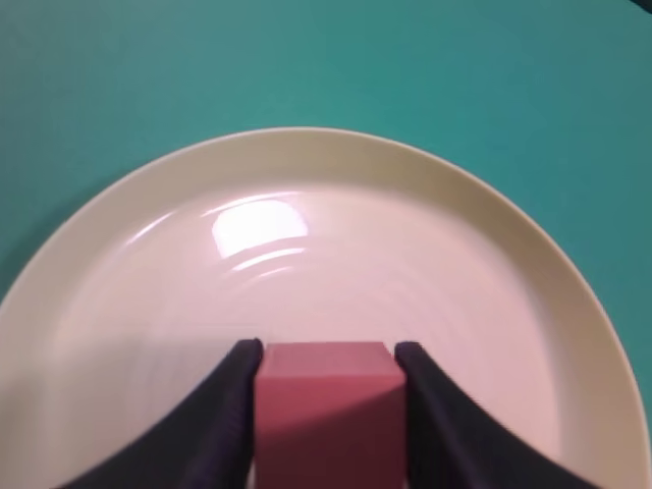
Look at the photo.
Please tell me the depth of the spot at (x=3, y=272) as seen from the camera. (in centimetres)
17.2 cm
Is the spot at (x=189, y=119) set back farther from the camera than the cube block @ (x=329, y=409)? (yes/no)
Yes
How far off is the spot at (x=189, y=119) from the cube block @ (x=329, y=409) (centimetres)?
16.0 cm
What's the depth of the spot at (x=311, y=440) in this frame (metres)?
0.093 m
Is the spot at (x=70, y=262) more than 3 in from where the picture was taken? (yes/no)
Yes
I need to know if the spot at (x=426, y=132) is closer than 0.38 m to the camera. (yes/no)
Yes
